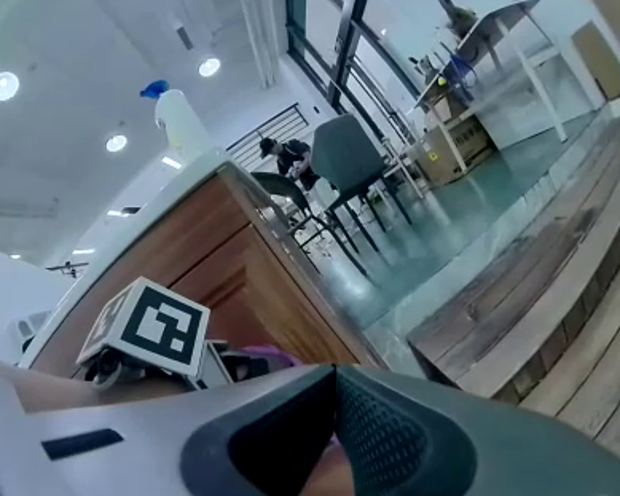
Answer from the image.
**What's the range from the camera to the surface at (266, 275) in cm? A rough figure will do. Leave out the unit.**
28

**Report the point-to-point distance between the surface at (445, 273) and the surface at (431, 238). I need it in cm. A rough figure will do. Leave out the unit.**
37

**Give the depth of the surface at (445, 273) relative to the camera. I need it in cm. A rough figure will do. Leave out the unit.**
68

**Between the surface at (431, 238) and the surface at (396, 220), how much farther out is the latter in cm? A rough figure will do. Leave out the unit.**
87

